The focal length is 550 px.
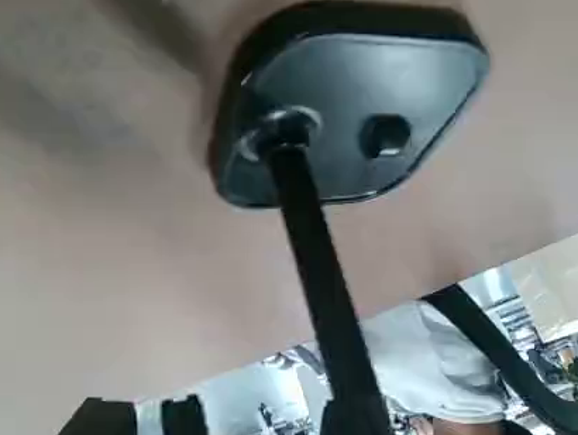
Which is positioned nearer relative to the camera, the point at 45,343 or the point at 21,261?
the point at 21,261

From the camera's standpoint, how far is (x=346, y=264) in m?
0.472

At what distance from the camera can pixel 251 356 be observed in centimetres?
64.1

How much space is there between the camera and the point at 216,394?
364.7 cm

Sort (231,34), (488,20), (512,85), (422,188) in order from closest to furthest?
1. (231,34)
2. (488,20)
3. (512,85)
4. (422,188)

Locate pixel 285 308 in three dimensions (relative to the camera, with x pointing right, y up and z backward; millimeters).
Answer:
(-4, -88, -522)

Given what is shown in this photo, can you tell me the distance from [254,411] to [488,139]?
427.0cm

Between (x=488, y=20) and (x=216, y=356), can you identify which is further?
(x=216, y=356)

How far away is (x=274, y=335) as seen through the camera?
0.591m

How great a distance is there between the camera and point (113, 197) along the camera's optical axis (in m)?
0.285

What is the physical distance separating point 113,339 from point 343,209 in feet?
0.765

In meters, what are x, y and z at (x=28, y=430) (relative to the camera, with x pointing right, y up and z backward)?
(-0.318, -0.259, -0.639)

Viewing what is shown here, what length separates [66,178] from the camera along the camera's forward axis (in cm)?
26.2

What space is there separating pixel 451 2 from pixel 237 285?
27.4cm

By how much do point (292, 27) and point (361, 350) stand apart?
0.126 m

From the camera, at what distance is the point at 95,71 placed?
212 mm

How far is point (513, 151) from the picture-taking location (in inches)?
15.01
